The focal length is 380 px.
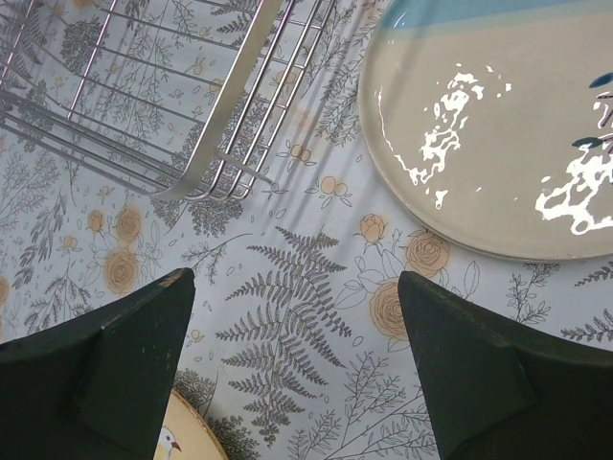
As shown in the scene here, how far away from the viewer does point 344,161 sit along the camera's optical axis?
0.267 metres

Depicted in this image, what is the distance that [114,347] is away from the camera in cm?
8.7

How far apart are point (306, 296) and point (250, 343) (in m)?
0.057

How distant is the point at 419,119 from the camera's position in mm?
239

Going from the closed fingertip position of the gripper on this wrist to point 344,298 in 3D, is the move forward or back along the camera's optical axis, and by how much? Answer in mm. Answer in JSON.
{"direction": "forward", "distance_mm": 110}

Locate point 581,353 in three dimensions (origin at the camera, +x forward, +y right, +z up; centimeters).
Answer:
(7.1, 5.4, -2.3)

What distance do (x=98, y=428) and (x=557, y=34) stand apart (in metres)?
0.283

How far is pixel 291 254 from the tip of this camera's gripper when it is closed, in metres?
0.126

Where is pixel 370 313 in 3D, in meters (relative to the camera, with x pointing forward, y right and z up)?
(0.252, 0.048, -0.054)

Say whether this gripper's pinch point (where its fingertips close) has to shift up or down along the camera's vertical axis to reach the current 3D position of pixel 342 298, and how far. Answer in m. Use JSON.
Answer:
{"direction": "down", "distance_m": 0.027}

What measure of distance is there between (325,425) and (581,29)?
0.290 m

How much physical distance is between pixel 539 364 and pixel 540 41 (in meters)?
0.228

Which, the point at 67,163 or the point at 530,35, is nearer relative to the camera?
the point at 530,35

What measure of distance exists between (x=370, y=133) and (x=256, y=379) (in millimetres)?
192

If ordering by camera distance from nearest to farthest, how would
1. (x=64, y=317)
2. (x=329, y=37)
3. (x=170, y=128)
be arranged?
(x=329, y=37) < (x=170, y=128) < (x=64, y=317)

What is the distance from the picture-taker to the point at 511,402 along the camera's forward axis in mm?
72

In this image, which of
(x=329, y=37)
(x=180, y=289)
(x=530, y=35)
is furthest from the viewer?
(x=329, y=37)

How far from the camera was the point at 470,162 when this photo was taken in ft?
0.739

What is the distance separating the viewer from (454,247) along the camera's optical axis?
0.238 metres

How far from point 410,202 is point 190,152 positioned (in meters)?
0.185

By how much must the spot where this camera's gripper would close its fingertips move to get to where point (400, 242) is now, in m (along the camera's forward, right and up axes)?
(0.100, 0.069, 0.012)

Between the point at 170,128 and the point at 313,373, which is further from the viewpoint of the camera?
the point at 170,128

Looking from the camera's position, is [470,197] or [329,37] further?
[329,37]

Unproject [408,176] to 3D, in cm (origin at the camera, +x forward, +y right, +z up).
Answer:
(23.8, 6.9, 3.6)

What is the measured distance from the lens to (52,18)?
1.265ft

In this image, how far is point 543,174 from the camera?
0.211 m

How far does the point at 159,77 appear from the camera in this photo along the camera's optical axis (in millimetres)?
330
